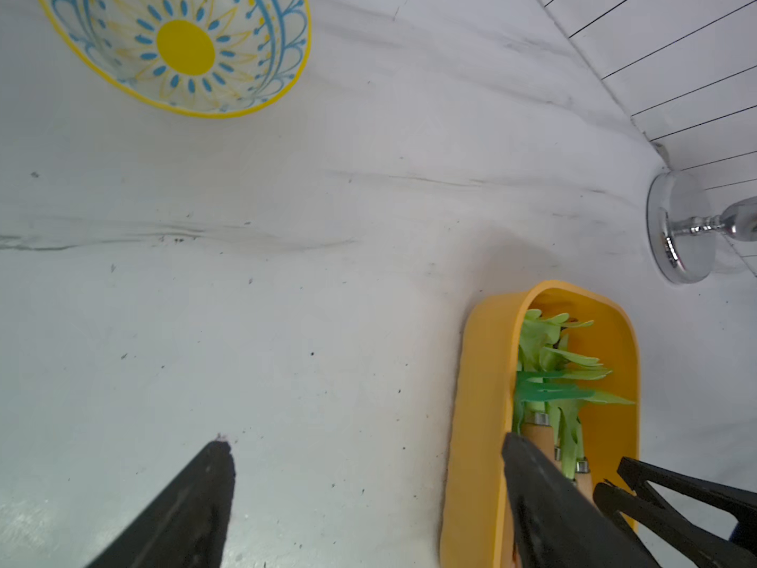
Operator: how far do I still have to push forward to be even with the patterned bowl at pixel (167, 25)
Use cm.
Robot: 18.5
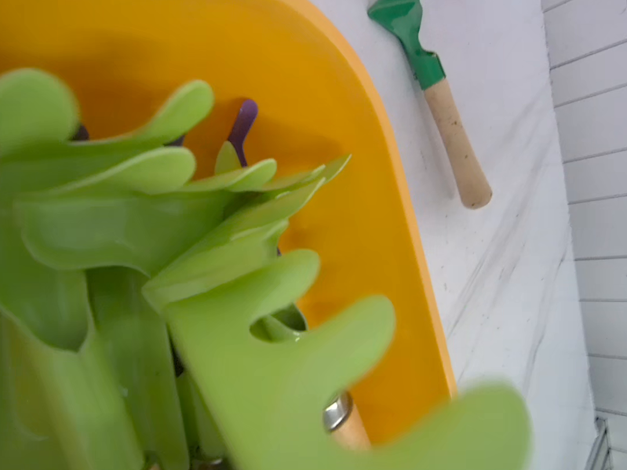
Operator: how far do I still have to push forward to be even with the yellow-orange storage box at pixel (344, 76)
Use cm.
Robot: 6.7
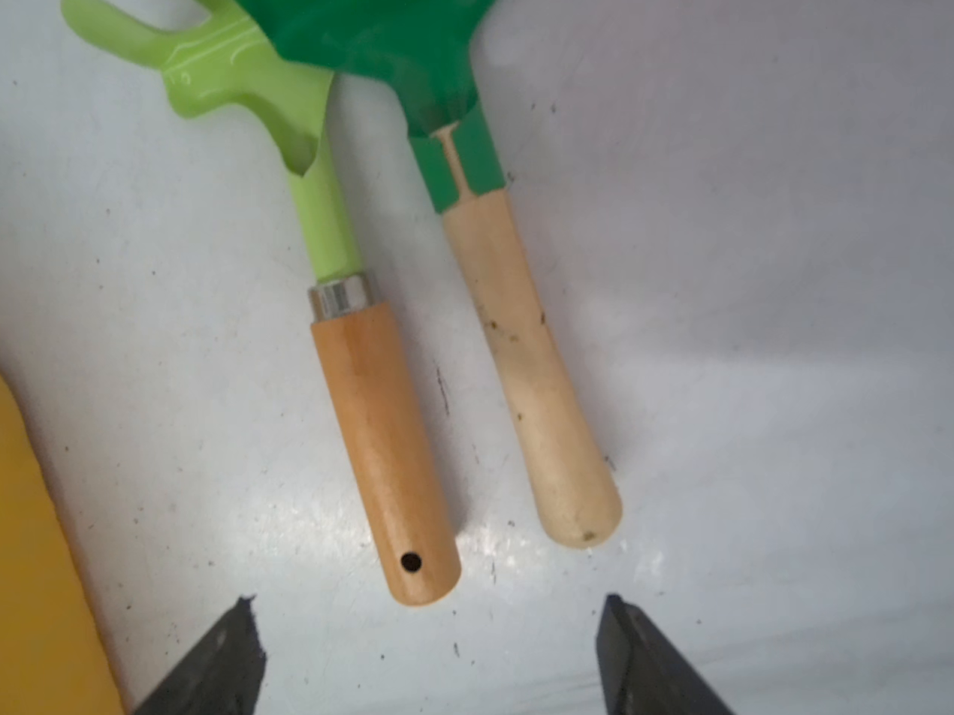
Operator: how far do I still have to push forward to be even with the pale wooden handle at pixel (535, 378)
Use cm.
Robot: 4.5
